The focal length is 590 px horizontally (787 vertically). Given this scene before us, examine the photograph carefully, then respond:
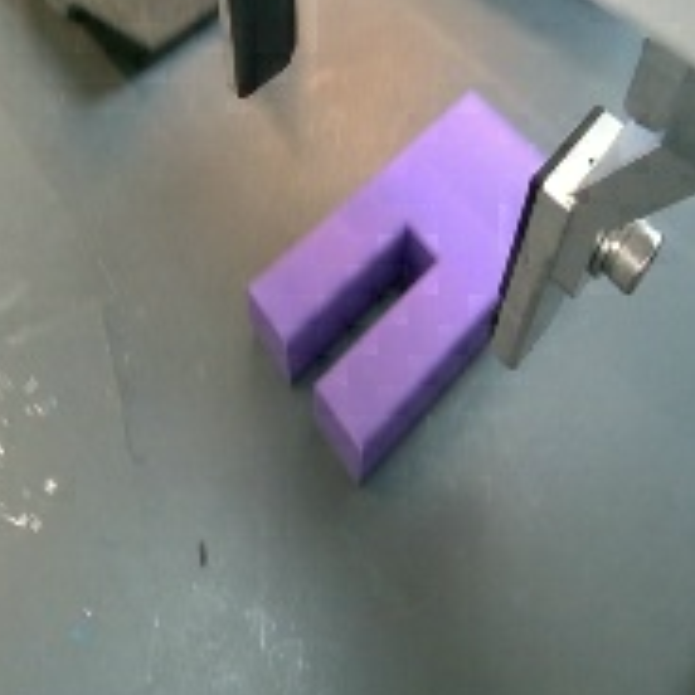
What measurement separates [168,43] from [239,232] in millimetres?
81

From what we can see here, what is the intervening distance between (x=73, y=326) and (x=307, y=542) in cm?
9.5

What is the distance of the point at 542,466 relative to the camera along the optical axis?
18.0 centimetres

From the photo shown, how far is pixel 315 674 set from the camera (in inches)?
6.18

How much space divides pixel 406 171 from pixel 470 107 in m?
0.03

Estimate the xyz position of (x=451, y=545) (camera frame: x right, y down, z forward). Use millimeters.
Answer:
(29, 42, 171)

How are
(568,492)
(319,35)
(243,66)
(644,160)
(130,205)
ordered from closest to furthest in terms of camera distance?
(644,160), (243,66), (568,492), (130,205), (319,35)

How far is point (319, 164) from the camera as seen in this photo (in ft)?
0.73

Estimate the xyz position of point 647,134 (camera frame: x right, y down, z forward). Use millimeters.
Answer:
(47, -25, 92)

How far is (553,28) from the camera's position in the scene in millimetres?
259

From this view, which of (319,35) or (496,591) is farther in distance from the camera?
(319,35)

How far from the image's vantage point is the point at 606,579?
16.8cm

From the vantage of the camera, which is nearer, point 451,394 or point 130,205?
point 451,394

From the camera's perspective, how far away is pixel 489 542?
17.1cm

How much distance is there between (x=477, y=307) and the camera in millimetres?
177

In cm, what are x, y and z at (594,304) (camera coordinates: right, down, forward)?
(8.5, -1.1, 20.3)

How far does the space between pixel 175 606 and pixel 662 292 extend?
175 mm

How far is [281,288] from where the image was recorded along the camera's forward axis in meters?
0.18

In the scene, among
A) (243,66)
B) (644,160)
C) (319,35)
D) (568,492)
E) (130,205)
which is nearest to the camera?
(644,160)

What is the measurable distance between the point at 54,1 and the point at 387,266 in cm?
14.0

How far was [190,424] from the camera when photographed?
7.18 inches

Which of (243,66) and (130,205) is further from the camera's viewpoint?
(130,205)

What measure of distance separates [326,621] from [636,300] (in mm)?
132
